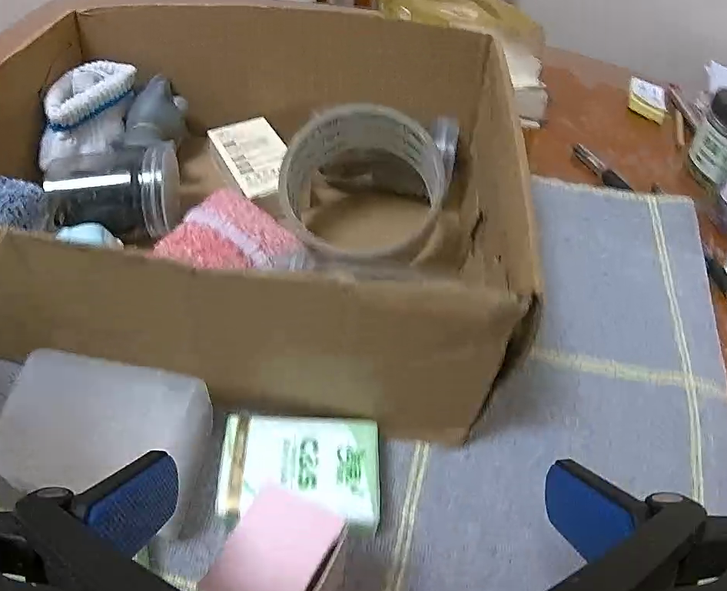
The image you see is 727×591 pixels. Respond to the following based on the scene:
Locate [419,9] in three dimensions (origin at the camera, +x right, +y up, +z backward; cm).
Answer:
(4.4, 22.8, -41.3)

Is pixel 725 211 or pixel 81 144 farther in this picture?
pixel 725 211

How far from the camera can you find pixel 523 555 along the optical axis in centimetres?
22.0

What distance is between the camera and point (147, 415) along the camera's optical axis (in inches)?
8.17

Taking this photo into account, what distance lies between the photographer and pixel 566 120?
1.544 ft

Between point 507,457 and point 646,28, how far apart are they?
1115 millimetres

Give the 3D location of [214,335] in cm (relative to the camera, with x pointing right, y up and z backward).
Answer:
(-5.3, -1.4, -19.9)

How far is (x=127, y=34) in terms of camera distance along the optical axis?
337mm

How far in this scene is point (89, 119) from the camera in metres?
0.327

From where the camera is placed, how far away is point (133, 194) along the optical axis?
29.2cm

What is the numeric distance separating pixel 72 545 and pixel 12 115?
316 mm

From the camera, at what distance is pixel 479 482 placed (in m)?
0.242

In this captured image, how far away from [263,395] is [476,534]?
10.8 cm

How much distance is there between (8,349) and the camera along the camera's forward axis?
0.787 ft

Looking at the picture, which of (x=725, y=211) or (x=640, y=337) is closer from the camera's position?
(x=640, y=337)

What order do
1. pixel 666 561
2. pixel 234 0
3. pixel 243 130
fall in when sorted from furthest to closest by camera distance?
pixel 234 0 > pixel 243 130 > pixel 666 561

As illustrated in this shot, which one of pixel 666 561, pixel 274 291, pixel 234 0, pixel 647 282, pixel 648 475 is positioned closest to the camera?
pixel 666 561

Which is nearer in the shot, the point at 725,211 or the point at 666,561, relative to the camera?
the point at 666,561

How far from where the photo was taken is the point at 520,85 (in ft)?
1.391

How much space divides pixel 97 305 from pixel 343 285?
0.311 ft

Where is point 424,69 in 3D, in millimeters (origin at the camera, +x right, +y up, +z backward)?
(38, 141, -336)

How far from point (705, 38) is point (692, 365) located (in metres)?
1.044

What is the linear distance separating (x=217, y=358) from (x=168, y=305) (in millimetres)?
31
